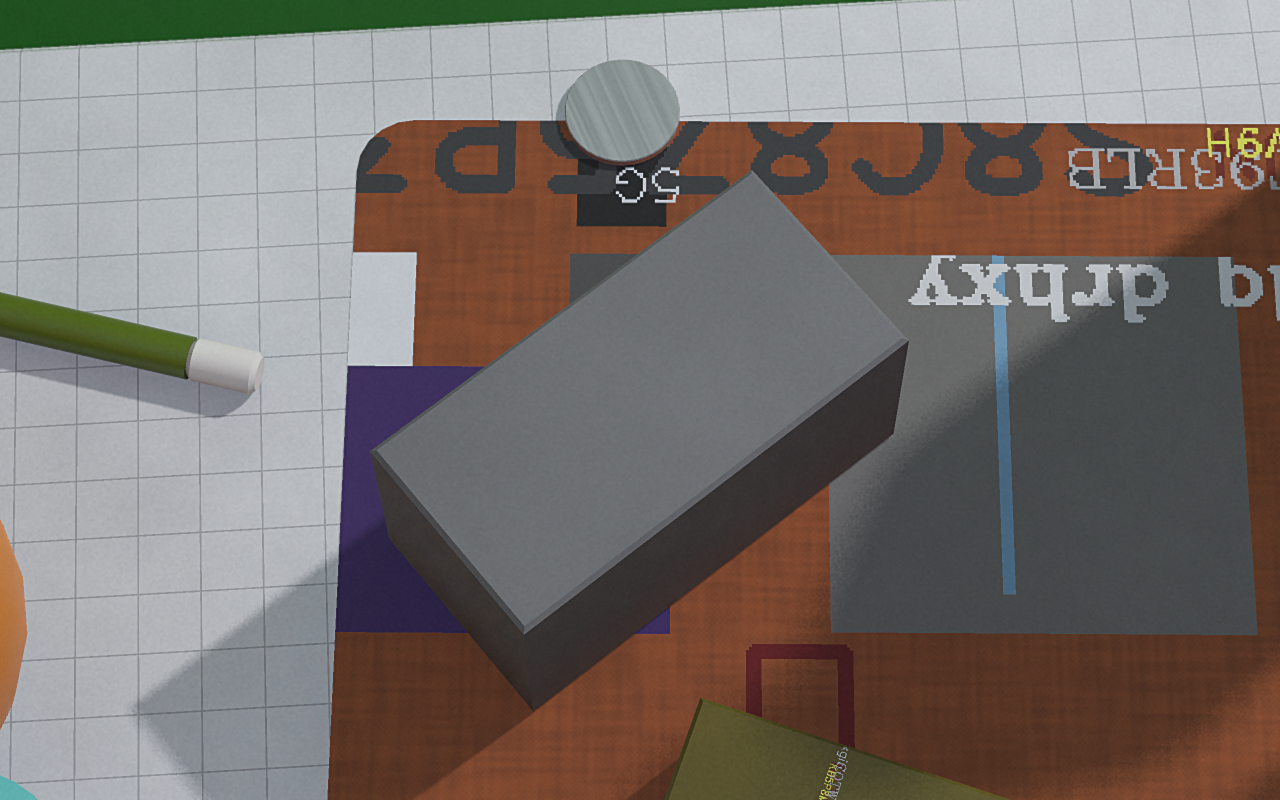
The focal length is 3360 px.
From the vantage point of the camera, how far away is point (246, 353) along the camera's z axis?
64.3 centimetres

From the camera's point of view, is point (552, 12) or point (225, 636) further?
point (552, 12)

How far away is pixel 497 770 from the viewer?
0.62 m

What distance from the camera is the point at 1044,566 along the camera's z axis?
634 millimetres

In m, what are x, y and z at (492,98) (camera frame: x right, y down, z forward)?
(-0.030, -0.060, 0.673)

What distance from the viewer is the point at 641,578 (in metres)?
0.60

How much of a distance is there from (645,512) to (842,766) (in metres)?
0.06

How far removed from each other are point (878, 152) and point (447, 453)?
0.12 metres

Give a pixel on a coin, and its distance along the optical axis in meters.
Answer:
[622,112], 0.669 meters

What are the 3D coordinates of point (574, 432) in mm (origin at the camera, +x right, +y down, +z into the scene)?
(-12, 6, 595)

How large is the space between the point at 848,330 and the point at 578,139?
90 mm

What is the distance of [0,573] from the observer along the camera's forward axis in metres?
0.58

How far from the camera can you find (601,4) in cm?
117.1

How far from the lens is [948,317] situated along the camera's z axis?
65.4cm

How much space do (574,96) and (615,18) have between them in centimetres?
2.1

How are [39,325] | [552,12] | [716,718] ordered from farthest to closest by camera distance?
[552,12] → [39,325] → [716,718]

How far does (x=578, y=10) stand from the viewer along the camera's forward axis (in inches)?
46.20
